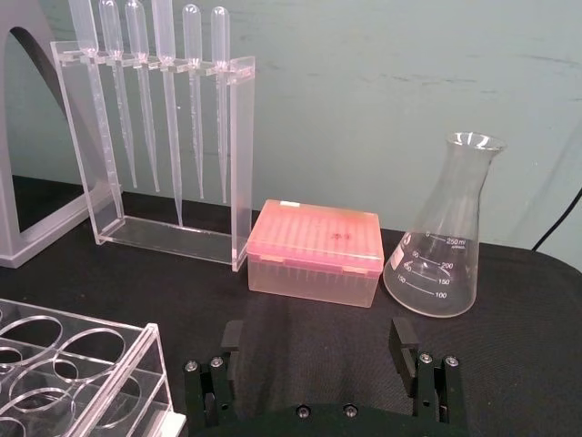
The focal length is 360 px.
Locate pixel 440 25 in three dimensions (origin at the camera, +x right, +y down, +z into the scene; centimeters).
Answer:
(25.3, -32.5, 59.7)

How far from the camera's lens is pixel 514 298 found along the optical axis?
1.160 ft

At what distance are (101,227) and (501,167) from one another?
720 millimetres

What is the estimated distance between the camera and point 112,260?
35.4 cm

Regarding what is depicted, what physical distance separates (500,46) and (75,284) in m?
0.711

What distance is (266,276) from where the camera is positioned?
0.320 metres

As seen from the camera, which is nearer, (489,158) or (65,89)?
(489,158)

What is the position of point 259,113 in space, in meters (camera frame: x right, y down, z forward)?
(-0.061, -0.209, 0.707)

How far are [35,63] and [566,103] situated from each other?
2.602 ft

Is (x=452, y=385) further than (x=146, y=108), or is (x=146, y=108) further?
(x=146, y=108)

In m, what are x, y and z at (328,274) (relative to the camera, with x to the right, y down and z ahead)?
(0.033, 0.048, 0.310)

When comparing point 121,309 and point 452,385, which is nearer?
point 452,385

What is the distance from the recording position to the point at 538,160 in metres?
0.700

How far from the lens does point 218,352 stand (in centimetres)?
27.1

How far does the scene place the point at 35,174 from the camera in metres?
0.862

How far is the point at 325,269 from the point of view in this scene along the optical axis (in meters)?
0.308

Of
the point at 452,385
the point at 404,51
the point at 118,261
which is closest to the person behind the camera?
the point at 452,385

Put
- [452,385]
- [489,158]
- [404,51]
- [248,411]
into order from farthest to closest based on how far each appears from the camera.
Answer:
[404,51]
[489,158]
[248,411]
[452,385]

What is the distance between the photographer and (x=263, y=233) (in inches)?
12.57

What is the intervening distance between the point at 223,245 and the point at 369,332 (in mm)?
180

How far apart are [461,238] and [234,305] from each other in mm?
201

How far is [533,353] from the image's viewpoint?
0.297 metres

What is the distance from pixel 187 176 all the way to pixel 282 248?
55.1cm
